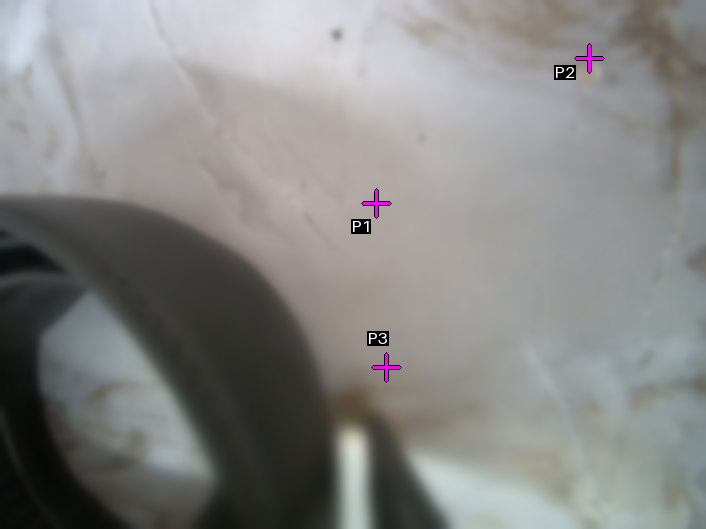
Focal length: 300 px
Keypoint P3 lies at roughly 9.5 cm from the camera.
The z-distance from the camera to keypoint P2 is 8.0 cm.
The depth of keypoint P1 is 8.7 cm.
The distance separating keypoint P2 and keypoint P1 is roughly 6.1 cm.
